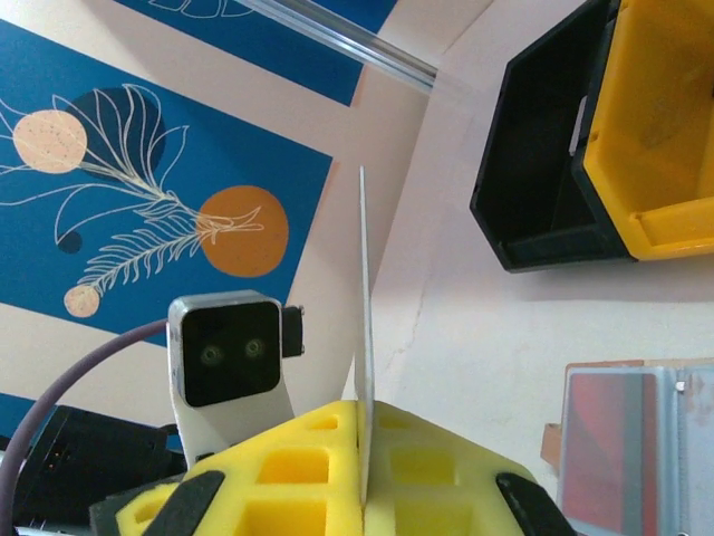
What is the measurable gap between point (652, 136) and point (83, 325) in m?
0.744

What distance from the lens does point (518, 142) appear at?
0.374 metres

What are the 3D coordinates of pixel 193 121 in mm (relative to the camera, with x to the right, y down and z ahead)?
(-279, -254, 754)

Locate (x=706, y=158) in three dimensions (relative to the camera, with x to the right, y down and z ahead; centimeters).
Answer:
(21.2, -6.6, 26.1)

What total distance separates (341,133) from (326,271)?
0.268 metres

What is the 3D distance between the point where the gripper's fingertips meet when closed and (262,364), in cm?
9.9

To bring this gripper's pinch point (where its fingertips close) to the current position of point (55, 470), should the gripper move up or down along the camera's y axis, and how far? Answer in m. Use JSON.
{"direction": "down", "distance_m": 0.059}

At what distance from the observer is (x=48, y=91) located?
0.687 meters

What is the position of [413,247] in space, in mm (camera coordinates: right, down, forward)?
(87, -31, 656)

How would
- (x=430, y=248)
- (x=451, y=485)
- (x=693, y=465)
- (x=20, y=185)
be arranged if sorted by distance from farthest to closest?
(x=20, y=185), (x=430, y=248), (x=693, y=465), (x=451, y=485)

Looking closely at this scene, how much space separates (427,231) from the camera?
627 millimetres

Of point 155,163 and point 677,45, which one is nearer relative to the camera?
point 677,45

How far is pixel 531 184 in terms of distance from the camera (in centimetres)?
37.5

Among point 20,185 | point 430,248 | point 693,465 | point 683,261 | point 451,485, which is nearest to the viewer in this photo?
point 451,485

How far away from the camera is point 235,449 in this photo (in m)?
0.071

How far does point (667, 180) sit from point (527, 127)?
14.6 centimetres

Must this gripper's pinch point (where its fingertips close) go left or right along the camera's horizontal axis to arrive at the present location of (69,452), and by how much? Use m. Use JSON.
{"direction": "left", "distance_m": 0.135}

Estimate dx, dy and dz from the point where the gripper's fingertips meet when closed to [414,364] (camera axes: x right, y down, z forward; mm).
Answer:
(71, 83, 436)

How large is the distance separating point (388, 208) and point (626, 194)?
2.017 ft

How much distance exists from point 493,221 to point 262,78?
607 millimetres

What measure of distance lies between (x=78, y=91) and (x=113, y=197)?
18.1 cm

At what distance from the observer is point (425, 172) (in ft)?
2.347

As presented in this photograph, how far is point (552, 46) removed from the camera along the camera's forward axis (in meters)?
0.342

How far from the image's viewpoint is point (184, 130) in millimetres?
748

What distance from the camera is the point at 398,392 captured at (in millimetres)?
542

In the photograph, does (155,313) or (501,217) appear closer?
(501,217)
